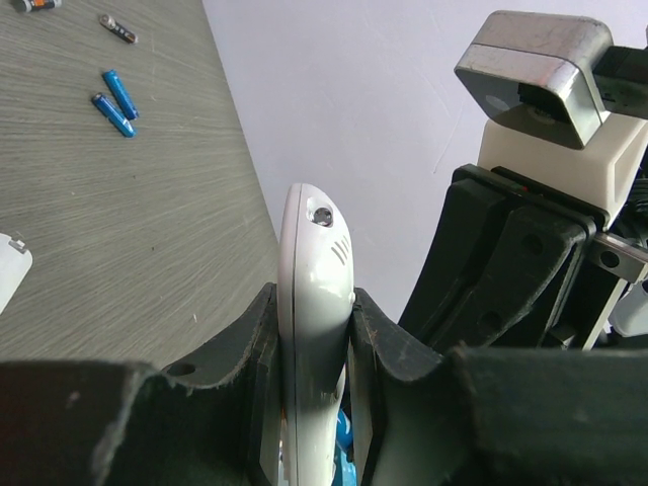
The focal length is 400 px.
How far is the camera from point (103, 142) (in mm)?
319

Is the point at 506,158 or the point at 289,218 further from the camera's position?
the point at 506,158

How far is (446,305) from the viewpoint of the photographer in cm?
16.1

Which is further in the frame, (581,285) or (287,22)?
(287,22)

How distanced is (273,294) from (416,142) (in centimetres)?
62.1

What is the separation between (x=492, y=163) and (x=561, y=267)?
0.054m

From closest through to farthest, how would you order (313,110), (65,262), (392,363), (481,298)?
(392,363) → (481,298) → (65,262) → (313,110)

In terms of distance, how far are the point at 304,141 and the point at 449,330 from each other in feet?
1.973

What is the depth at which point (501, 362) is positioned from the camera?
34 mm

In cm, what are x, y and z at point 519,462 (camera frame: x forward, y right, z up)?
(2.9, 1.4, -1.6)

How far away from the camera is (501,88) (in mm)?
129

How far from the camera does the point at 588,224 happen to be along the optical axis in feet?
0.431

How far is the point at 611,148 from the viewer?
128 millimetres

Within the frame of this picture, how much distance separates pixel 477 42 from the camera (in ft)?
0.431

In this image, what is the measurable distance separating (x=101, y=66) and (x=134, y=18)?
113mm

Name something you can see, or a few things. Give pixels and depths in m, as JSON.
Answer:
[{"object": "remote control", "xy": [309, 244], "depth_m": 0.103}, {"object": "table", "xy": [123, 224], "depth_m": 0.317}]

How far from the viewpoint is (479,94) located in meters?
0.144

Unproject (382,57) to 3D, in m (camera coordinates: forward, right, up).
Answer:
(0.668, 0.097, 0.318)
